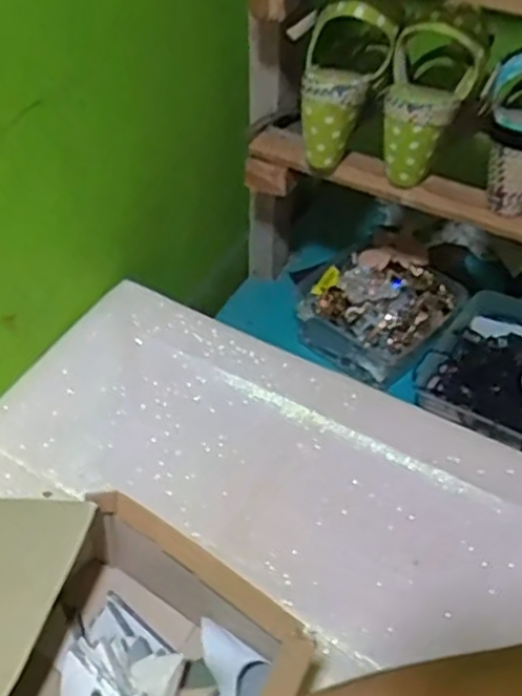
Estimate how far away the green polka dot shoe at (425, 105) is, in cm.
68.3
